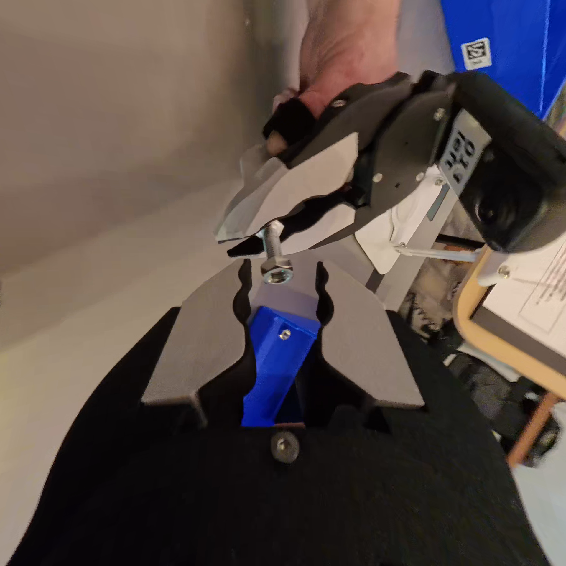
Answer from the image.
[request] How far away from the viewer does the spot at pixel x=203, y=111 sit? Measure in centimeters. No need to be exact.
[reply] 19 cm
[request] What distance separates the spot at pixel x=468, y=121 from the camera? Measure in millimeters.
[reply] 126 mm
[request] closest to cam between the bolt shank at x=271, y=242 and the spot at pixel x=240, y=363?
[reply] The spot at pixel x=240, y=363
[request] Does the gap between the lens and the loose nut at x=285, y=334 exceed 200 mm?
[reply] Yep
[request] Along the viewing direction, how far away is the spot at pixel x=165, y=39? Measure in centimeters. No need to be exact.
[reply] 16 cm
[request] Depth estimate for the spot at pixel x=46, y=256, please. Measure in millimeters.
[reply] 166 mm
